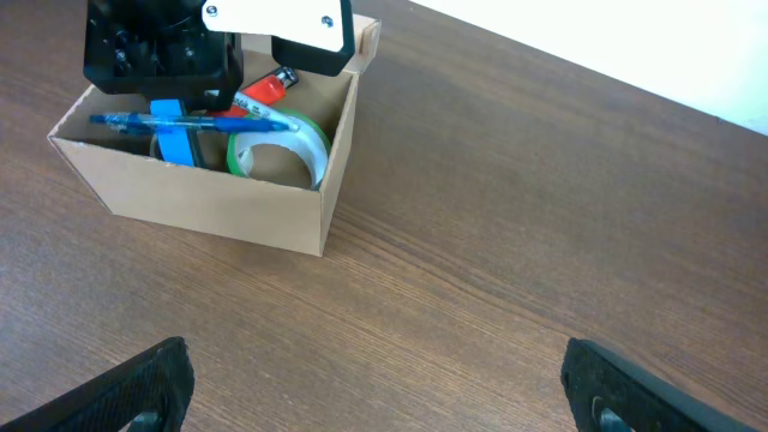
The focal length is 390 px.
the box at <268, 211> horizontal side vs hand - Left.
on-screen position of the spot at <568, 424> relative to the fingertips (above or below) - Below.
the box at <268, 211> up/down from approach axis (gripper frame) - 5.1 centimeters down.
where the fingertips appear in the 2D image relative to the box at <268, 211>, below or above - Below.
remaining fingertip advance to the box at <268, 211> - 20.1 centimeters.
